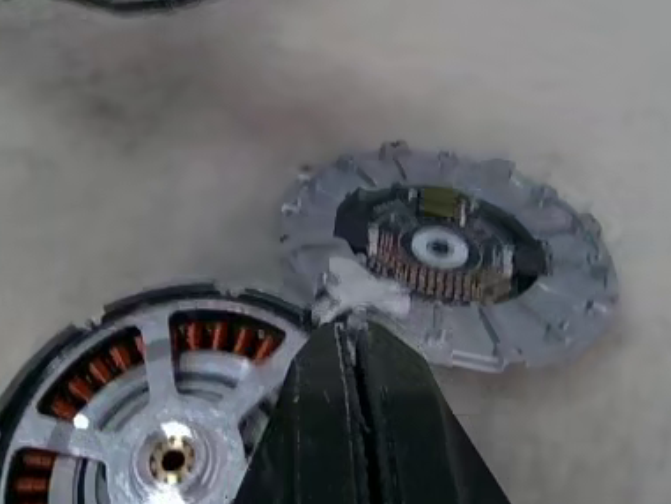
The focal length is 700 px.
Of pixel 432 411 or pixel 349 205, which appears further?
pixel 349 205

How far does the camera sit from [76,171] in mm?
226

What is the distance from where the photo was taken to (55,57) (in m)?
0.264

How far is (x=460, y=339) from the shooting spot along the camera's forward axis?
16.5cm

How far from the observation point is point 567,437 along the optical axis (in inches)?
6.70

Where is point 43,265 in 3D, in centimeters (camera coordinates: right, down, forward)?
(-8.9, 0.4, 20.5)

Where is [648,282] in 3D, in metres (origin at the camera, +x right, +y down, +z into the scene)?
(0.083, 0.008, 0.193)

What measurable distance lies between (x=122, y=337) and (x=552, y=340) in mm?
99

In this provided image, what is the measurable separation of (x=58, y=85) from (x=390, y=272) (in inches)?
6.13

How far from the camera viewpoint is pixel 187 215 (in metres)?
0.212

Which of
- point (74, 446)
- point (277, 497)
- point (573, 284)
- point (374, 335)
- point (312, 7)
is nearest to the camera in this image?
point (277, 497)

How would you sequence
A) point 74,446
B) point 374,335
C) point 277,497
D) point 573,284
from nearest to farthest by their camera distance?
point 277,497 < point 374,335 < point 74,446 < point 573,284

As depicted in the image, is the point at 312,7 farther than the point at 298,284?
Yes

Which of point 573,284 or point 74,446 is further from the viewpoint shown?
point 573,284

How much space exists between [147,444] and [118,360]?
0.79 inches

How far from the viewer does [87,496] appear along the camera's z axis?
0.130m

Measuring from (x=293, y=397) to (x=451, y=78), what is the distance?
0.189m

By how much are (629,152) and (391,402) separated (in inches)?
6.83

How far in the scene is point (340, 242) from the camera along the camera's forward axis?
7.02 inches

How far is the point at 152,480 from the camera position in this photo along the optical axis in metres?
0.131

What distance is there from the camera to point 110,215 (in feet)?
0.701

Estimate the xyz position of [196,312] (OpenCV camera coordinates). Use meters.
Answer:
(-0.030, 0.013, 0.148)

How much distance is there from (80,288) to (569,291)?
0.134 meters
